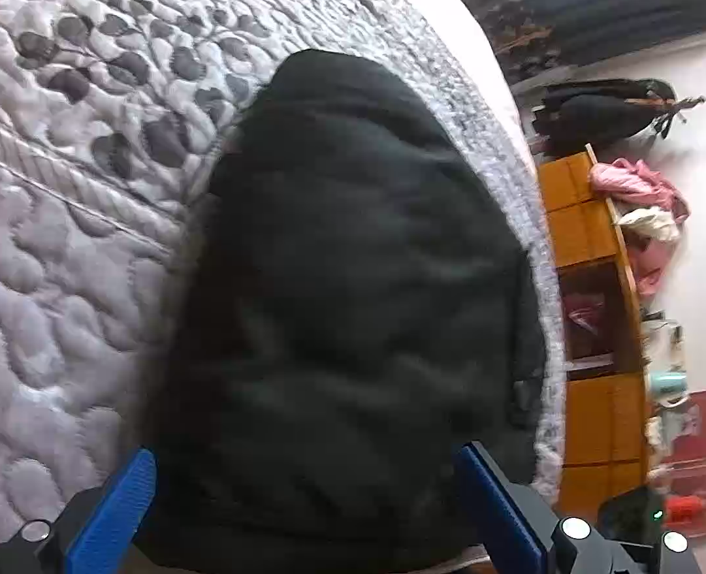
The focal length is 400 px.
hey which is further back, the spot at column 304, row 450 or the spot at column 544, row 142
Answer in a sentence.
Out of the spot at column 304, row 450 and the spot at column 544, row 142, the one further from the camera is the spot at column 544, row 142.

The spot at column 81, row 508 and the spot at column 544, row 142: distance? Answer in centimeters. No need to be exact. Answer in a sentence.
Taking depth into account, the spot at column 81, row 508 and the spot at column 544, row 142 are 296 cm apart.

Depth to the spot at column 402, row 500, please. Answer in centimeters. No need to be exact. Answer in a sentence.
The estimated depth of the spot at column 402, row 500 from the camera is 13 cm.

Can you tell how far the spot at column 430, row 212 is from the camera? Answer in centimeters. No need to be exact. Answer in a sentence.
The estimated depth of the spot at column 430, row 212 from the camera is 18 cm.

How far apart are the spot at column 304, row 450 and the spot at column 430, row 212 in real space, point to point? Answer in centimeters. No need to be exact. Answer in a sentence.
Going straight from the spot at column 304, row 450 to the spot at column 430, row 212 covers 11 cm.

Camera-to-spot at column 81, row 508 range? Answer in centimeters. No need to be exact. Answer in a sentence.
From the viewpoint of this photo, the spot at column 81, row 508 is 6 cm away.

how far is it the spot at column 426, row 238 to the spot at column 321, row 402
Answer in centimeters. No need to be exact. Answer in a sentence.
The estimated distance from the spot at column 321, row 402 to the spot at column 426, row 238 is 9 cm.

